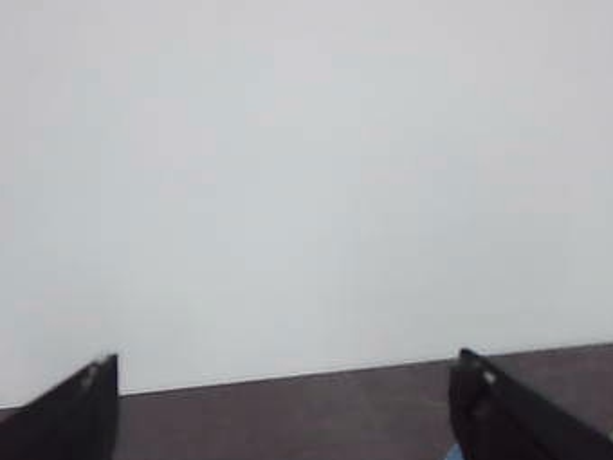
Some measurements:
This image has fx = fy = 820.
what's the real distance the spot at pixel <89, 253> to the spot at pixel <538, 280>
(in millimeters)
approximately 547 mm
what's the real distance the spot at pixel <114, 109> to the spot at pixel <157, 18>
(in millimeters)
approximately 100 mm
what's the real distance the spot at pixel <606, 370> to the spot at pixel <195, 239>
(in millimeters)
approximately 528 mm
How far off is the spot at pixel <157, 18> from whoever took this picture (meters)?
approximately 0.80 m
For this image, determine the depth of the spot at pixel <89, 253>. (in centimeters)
approximately 86 cm
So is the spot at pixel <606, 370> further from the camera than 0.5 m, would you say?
yep
